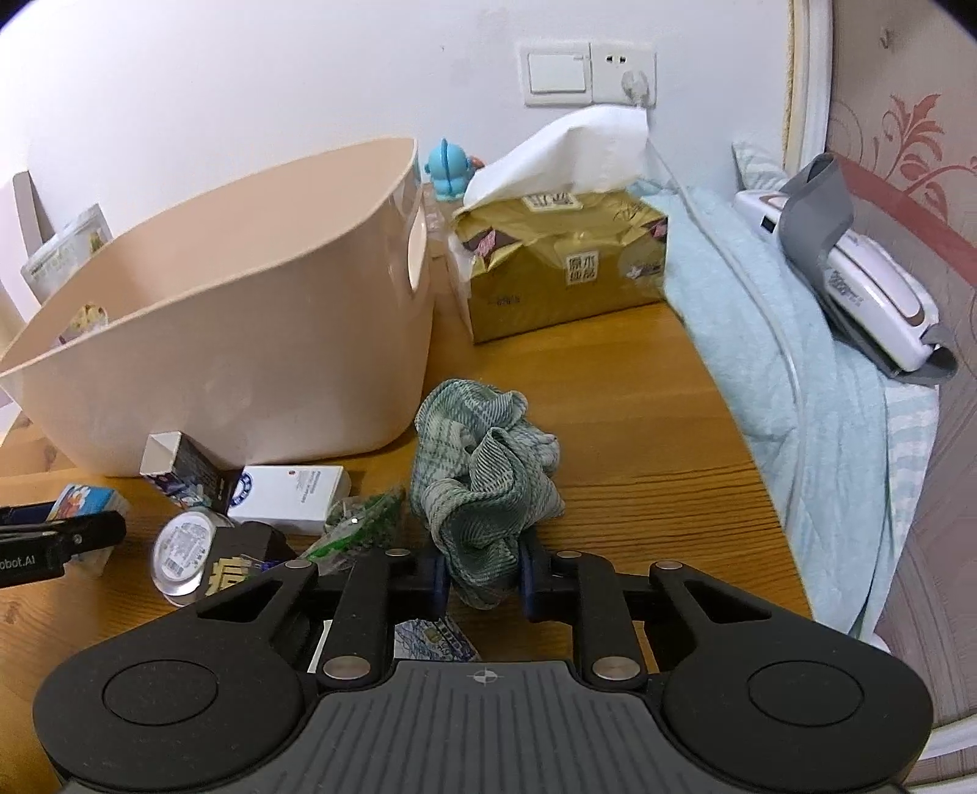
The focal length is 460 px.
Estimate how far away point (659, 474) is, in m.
0.199
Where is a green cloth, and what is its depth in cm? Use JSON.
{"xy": [480, 484], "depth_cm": 11.7}
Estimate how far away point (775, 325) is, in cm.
27.0
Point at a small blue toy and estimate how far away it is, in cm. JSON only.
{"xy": [449, 167], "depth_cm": 42.2}
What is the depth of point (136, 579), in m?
0.190
